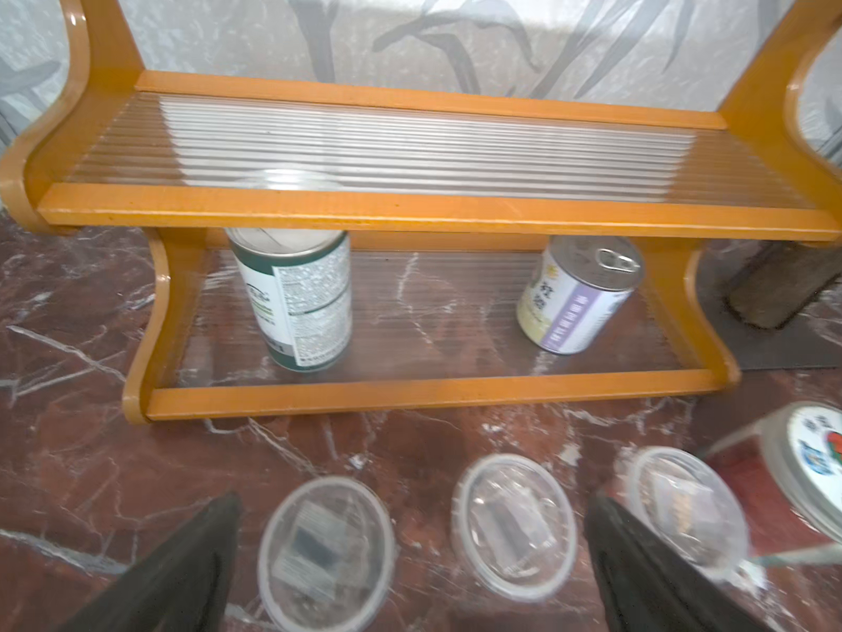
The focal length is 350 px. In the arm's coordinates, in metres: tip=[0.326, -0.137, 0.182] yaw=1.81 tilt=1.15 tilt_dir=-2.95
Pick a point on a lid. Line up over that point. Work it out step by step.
Lid: at (324, 562)
Spot straight below the gripper: (384, 563)
Error right in the picture ≈ -0.030 m
Error up in the picture ≈ 0.000 m
Picture right, in the arm's axes = (cos(yaw), sin(yaw)) = (cos(1.81), sin(1.81)) = (-0.237, 0.972)
Picture up, in the arm's axes = (-sin(yaw), cos(yaw)) = (-0.972, -0.237)
Move = error right × picture right + error up × picture up = -0.030 × (-0.237, 0.972) + 0.000 × (-0.972, -0.237) = (0.007, -0.029) m
New position = tip + move = (0.326, -0.137) + (0.007, -0.029) = (0.333, -0.166) m
Distance to move = √(0.007² + (-0.029)²) = 0.030 m
Lined up before moving (within 0.02 m)? 0.030 ≥ 0.02, so no
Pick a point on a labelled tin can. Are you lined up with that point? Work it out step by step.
Labelled tin can: at (588, 275)
Spot straight below the gripper: (384, 563)
Error right in the picture ≈ 0.145 m
Error up in the picture ≈ 0.169 m
Picture right, in the arm's axes = (cos(yaw), sin(yaw)) = (cos(1.81), sin(1.81)) = (-0.237, 0.972)
Picture up, in the arm's axes = (-sin(yaw), cos(yaw)) = (-0.972, -0.237)
Move = error right × picture right + error up × picture up = 0.145 × (-0.237, 0.972) + 0.169 × (-0.972, -0.237) = (-0.199, 0.101) m
New position = tip + move = (0.326, -0.137) + (-0.199, 0.101) = (0.127, -0.036) m
Distance to move = √((-0.199)² + 0.101²) = 0.223 m
Lined up (within 0.02 m)? 0.223 ≥ 0.02, so no
